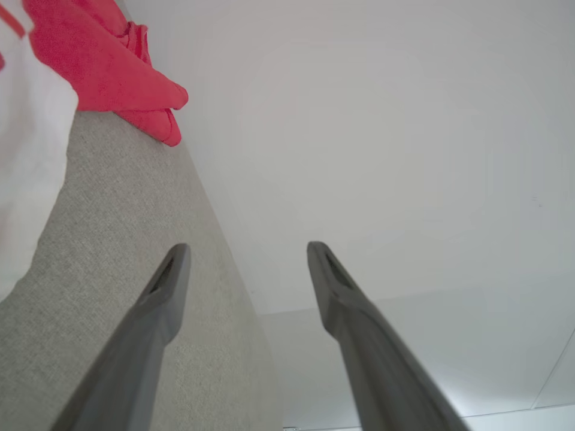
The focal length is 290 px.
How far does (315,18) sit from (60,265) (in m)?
0.465

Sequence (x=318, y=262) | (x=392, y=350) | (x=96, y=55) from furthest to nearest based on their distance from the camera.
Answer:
1. (x=96, y=55)
2. (x=318, y=262)
3. (x=392, y=350)

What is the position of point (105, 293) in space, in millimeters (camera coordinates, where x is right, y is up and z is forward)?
(-122, -53, 185)

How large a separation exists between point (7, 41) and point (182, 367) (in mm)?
266

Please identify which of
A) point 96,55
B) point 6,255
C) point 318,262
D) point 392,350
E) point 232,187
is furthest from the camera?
point 232,187

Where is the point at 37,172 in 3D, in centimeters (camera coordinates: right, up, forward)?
(-13.3, 2.3, 13.9)

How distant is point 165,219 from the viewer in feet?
0.912

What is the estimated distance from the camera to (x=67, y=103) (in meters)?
0.152

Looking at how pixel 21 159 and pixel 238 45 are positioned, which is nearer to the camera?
pixel 21 159

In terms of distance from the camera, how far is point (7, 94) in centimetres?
12.6

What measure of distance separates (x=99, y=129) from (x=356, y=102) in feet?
1.372

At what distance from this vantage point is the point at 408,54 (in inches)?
18.21

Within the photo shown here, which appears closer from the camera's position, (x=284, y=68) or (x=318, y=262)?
(x=318, y=262)

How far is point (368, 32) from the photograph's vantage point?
1.462 ft

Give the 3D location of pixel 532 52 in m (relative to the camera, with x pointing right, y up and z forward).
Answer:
(0.353, 0.235, 0.442)

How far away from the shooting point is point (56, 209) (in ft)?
0.518

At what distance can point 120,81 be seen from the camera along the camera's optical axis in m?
0.209

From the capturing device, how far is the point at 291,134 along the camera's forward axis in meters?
0.545

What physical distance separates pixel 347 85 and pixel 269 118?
14.1 cm

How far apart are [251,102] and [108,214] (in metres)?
0.376

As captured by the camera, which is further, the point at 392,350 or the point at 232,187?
the point at 232,187

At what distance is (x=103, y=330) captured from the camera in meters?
0.179

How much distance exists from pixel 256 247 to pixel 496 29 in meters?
0.574
